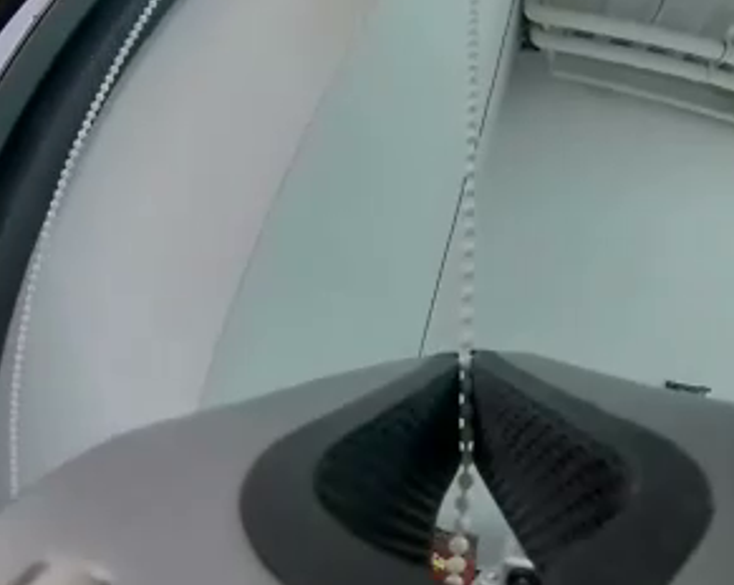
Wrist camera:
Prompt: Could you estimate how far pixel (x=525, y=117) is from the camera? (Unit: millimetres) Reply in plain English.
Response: Pixel (x=525, y=117) has a depth from the camera of 1692 mm.

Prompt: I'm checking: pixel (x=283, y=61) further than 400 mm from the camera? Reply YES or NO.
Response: NO

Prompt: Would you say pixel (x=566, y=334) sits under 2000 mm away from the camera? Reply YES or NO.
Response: YES

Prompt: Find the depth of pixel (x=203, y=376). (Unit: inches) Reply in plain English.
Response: The distance between the lens and pixel (x=203, y=376) is 9.4 in.

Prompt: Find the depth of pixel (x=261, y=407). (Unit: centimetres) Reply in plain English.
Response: Pixel (x=261, y=407) has a depth from the camera of 9.0 cm.

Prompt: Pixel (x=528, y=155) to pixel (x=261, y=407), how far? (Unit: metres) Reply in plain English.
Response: Measured in 3D, the distance from pixel (x=528, y=155) to pixel (x=261, y=407) is 1.913 m.

